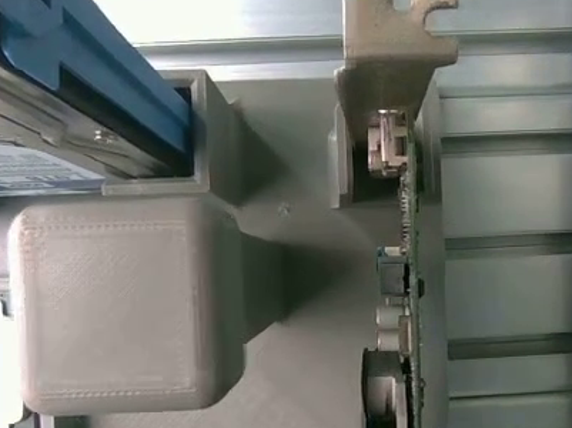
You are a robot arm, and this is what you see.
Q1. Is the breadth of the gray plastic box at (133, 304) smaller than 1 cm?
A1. No.

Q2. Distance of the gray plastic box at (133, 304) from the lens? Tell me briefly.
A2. The gray plastic box at (133, 304) sits about 7.3 cm away.

